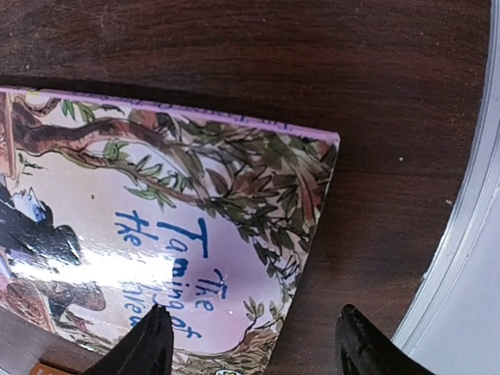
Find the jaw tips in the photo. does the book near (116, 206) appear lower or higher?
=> In the photo, the book near (116, 206) appears higher than the jaw tips.
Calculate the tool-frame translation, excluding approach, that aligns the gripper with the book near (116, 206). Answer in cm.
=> Move 4.6 centimetres to the left and 3.8 centimetres up.
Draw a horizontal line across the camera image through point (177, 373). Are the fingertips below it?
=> No.
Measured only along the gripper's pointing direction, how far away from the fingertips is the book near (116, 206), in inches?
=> Still 0.6 inches.
